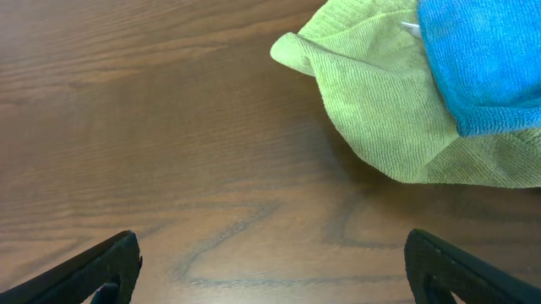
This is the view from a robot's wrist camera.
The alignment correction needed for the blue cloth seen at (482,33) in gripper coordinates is 15.1cm to the right and 6.7cm up.
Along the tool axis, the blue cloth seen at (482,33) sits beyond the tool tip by 13.9cm.
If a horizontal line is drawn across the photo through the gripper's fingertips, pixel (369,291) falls below it.
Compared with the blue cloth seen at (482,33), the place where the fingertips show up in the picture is lower.
